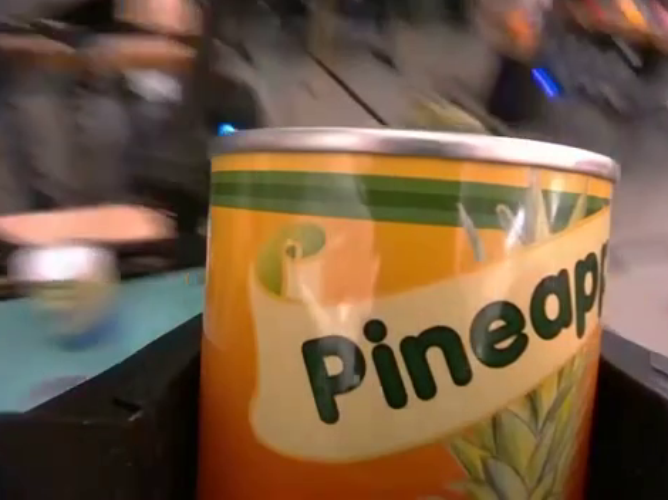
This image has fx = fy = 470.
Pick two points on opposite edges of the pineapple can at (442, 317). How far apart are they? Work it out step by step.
Actual size ~ 5.9 cm
Edges: (206, 312), (599, 321)
Size in pixels = sqrt((599 - 206)**2 + (321 - 312)**2) = 393 px
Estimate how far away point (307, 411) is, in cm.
6.1
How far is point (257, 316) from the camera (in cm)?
6.4
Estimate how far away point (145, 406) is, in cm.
6.1
